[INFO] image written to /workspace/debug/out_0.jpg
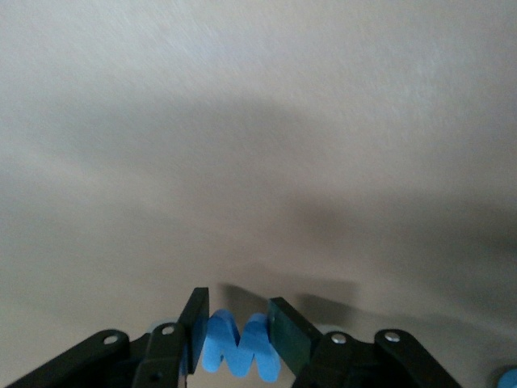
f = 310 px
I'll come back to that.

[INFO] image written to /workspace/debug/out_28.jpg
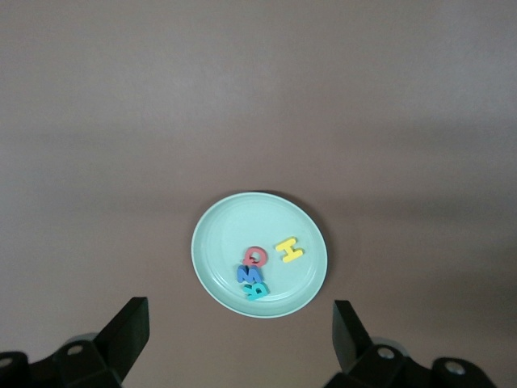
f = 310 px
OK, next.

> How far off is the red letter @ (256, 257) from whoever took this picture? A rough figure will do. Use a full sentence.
From where the picture was taken, the red letter @ (256, 257) is about 47 cm away.
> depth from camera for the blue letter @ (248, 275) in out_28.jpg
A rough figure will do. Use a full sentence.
From the lens, the blue letter @ (248, 275) in out_28.jpg is about 47 cm away.
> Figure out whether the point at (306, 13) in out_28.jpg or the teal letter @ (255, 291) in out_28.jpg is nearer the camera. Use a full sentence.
In the comparison between the teal letter @ (255, 291) in out_28.jpg and the point at (306, 13) in out_28.jpg, the closer to the camera is the point at (306, 13) in out_28.jpg.
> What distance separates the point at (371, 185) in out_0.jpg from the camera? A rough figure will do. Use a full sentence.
Seen from the camera, the point at (371, 185) in out_0.jpg lies at a depth of 14 cm.
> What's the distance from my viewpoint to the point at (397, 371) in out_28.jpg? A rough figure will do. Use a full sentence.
The camera is separated from the point at (397, 371) in out_28.jpg by 10 cm.
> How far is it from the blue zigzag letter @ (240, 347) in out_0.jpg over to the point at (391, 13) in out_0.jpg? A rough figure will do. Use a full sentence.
distance from the blue zigzag letter @ (240, 347) in out_0.jpg to the point at (391, 13) in out_0.jpg is roughly 15 cm
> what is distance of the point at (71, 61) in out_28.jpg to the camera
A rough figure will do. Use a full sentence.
The point at (71, 61) in out_28.jpg has a depth from the camera of 44 cm.
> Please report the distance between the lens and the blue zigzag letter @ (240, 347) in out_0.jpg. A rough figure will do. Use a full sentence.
Seen from the camera, the blue zigzag letter @ (240, 347) in out_0.jpg lies at a depth of 14 cm.
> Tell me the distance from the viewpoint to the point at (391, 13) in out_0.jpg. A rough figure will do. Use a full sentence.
The point at (391, 13) in out_0.jpg is at a depth of 13 cm.
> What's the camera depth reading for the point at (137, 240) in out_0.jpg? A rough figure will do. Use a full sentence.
In camera coordinates, the point at (137, 240) in out_0.jpg has a depth of 17 cm.
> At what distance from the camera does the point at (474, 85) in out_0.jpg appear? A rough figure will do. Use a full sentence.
The point at (474, 85) in out_0.jpg appears at a camera distance of 13 cm.
